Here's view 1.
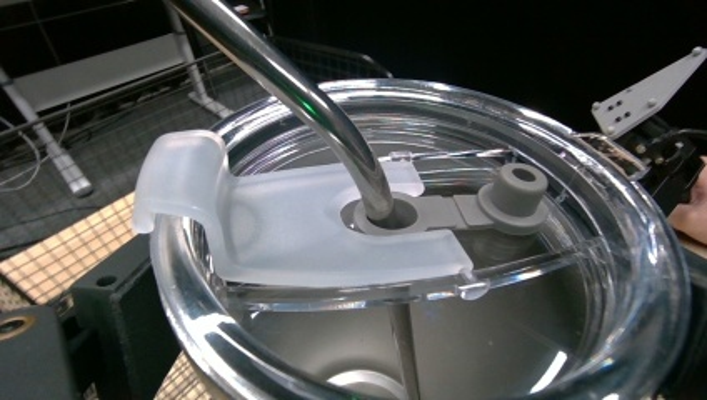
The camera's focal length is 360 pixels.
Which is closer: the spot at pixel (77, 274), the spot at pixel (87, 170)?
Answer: The spot at pixel (77, 274)
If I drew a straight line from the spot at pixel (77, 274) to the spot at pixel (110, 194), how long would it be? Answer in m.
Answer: 1.31m
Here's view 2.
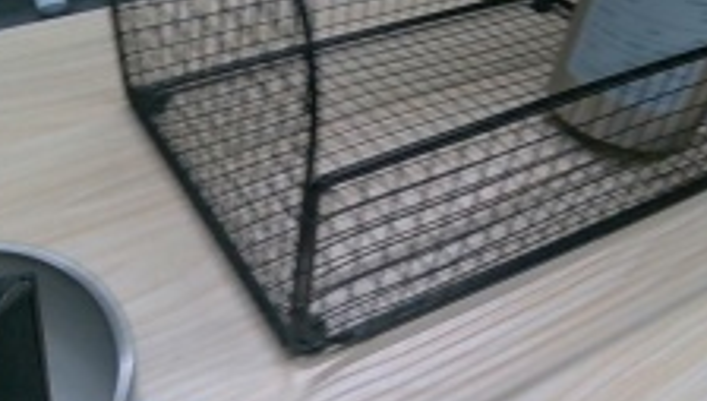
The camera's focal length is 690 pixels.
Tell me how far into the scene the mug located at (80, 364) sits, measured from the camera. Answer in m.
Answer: 0.18m
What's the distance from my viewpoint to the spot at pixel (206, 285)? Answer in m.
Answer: 0.30m
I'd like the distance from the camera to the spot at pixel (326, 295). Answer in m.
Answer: 0.30m
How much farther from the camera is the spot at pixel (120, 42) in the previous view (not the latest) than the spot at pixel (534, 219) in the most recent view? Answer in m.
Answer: 1.34m
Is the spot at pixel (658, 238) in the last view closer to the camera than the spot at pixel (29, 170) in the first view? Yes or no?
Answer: Yes
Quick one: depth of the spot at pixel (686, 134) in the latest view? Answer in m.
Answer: 0.38m
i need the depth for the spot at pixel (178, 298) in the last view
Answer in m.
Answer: 0.29m
